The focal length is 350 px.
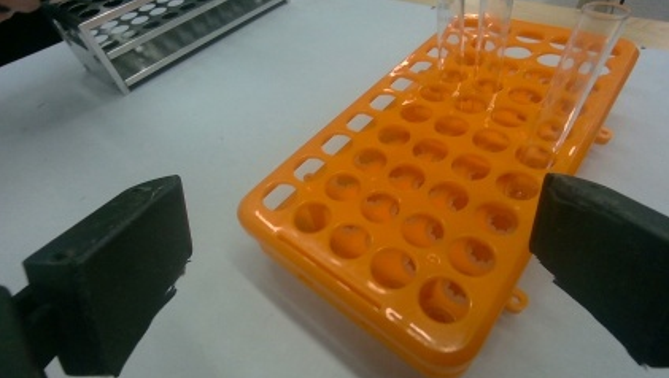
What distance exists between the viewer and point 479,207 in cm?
15.3

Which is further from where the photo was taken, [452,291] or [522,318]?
[522,318]

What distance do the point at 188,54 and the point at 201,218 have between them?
0.249 metres

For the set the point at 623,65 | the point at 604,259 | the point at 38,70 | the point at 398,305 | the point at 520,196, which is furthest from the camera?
the point at 38,70

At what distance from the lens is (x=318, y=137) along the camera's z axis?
0.198 metres

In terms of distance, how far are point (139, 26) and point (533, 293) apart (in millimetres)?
409

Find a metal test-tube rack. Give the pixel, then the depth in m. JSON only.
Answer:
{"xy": [158, 35], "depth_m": 0.354}

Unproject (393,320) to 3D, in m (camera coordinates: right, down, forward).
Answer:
(0.022, 0.048, 0.127)

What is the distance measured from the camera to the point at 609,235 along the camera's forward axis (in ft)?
0.218

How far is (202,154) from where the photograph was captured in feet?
0.912

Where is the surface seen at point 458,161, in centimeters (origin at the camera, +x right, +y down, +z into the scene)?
(6.3, -1.4, 17.4)

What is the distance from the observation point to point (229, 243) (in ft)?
0.715

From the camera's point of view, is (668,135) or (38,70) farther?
(38,70)

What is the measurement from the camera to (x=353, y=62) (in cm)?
33.9

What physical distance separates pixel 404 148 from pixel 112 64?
31.0 centimetres

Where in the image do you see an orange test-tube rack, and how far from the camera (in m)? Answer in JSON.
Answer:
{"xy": [442, 181], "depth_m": 0.165}

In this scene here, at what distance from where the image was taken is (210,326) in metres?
0.184

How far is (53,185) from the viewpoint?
277 mm

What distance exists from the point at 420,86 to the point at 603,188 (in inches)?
6.14
